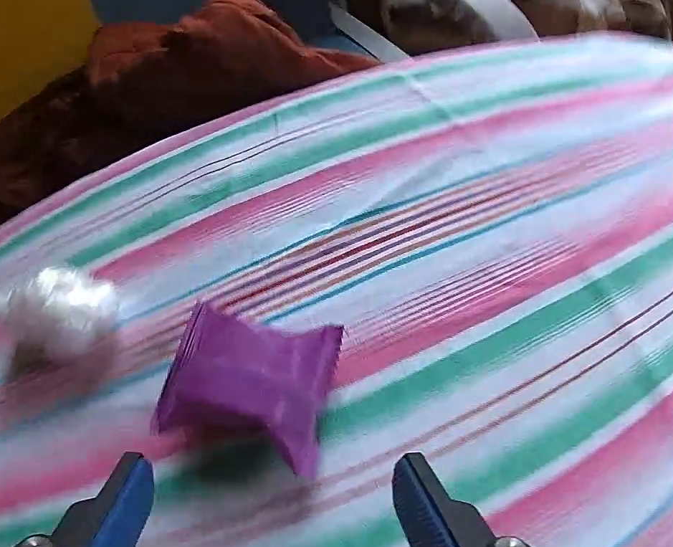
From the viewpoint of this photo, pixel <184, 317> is 18.8 cm away.
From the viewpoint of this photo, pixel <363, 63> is 31.2 cm away.
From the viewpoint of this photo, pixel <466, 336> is 17.4 cm away.
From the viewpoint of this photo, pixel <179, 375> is 14.5 cm away.
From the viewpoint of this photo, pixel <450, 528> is 7.7 cm away.
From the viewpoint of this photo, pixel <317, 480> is 14.7 cm away.
